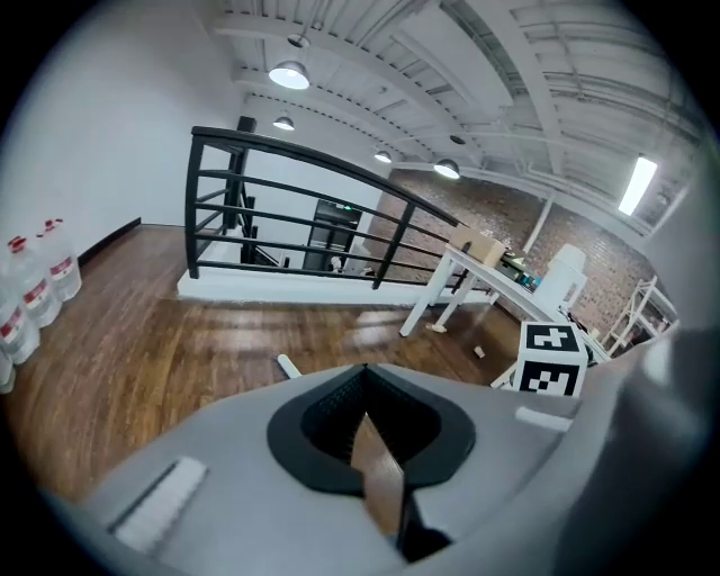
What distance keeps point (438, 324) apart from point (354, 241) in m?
6.369

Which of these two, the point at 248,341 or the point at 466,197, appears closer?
the point at 248,341

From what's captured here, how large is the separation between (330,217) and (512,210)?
5668mm

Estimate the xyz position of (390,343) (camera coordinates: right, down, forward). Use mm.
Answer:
(214, 430, 1166)

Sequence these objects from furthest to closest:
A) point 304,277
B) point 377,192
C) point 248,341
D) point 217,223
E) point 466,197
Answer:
1. point 377,192
2. point 466,197
3. point 217,223
4. point 304,277
5. point 248,341

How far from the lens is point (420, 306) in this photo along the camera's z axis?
1159 millimetres

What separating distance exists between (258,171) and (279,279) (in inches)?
184.53

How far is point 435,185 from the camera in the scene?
430.3 cm

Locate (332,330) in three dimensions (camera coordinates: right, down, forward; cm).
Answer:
(-18.8, 30.8, 109.1)

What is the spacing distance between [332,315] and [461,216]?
4.085 metres

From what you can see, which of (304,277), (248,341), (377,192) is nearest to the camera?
(248,341)

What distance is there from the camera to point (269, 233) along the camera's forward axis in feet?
16.164

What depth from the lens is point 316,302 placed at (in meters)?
1.278

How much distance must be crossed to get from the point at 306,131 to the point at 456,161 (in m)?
4.442

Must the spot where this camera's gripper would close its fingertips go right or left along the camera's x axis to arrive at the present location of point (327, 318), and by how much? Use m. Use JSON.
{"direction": "left", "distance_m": 0.240}

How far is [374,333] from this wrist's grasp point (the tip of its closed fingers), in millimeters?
1134

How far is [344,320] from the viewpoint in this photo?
4.005 feet

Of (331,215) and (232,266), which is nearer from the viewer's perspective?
(232,266)

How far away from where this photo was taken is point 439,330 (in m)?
1.475

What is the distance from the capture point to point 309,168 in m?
4.429

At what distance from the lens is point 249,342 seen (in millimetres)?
779

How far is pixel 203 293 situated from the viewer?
2.827 ft

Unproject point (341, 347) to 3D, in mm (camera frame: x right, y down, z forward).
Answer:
(-119, 387, 994)

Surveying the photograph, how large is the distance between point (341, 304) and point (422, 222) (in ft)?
13.709

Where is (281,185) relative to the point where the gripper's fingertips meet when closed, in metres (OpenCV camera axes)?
(-0.440, -0.592, 0.693)

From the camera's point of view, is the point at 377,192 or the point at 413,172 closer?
the point at 413,172

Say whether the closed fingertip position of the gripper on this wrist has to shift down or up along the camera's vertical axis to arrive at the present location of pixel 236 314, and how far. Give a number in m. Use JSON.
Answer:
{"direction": "down", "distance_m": 0.135}
